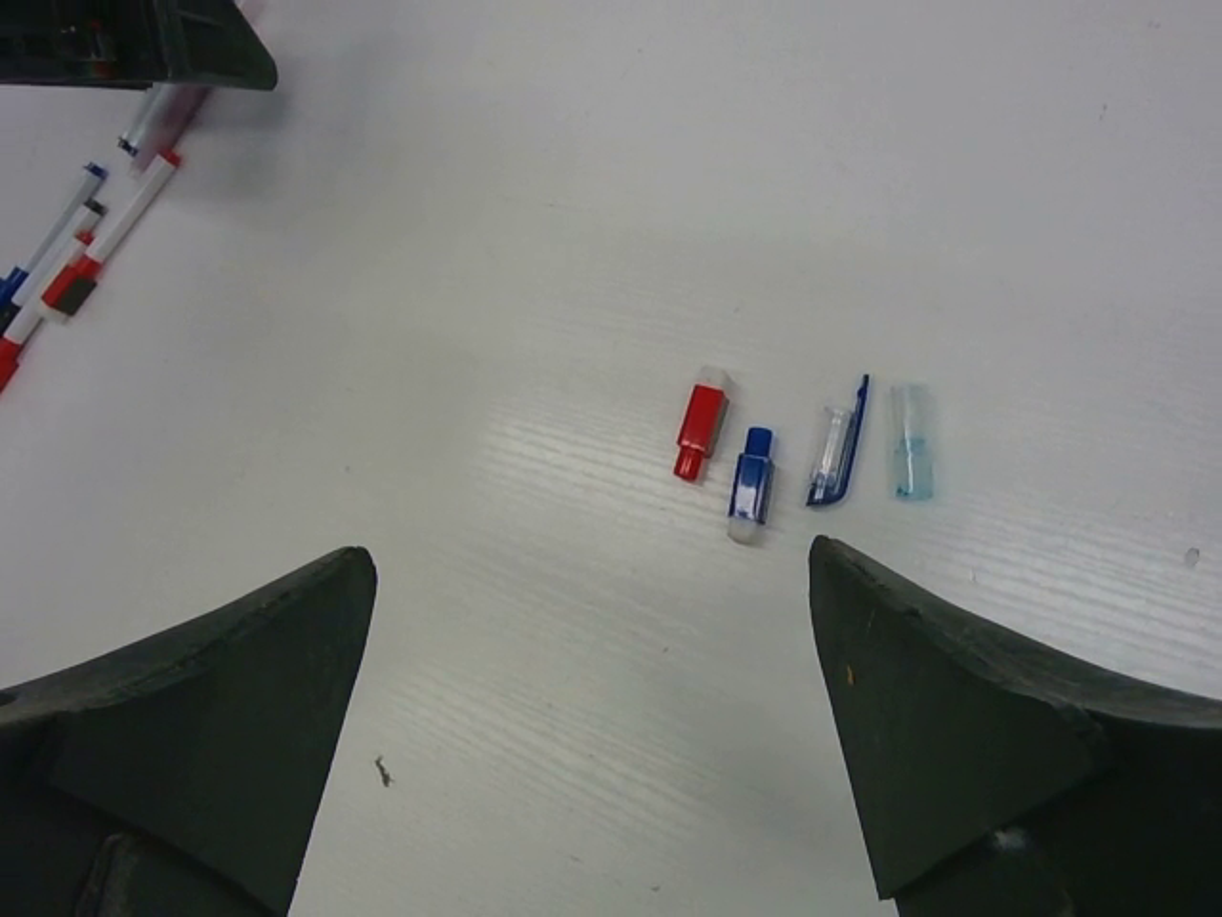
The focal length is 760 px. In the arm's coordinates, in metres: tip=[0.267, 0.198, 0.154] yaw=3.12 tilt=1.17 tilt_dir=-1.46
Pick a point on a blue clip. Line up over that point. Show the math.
Blue clip: at (833, 469)
Going straight down, the gripper lands at: (716, 612)
Offset right in the image: about 0.044 m
Offset up in the image: about 0.047 m
Image right, in the arm's axes = (cos(yaw), sin(yaw)) = (cos(3.12), sin(3.12)) = (-1.000, 0.022)
Image up, in the arm's axes = (-sin(yaw), cos(yaw)) = (-0.022, -1.000)
Move = offset right * image right + offset up * image up = 0.044 * (-1.000, 0.022) + 0.047 * (-0.022, -1.000) = (-0.045, -0.046) m
Goal = tip + move = (0.267, 0.198) + (-0.045, -0.046) = (0.222, 0.152) m
Length of the move = sqrt((-0.045)^2 + (-0.046)^2) = 0.064 m
Lined up before moving (within 0.02 m)? 0.064 >= 0.02, so no
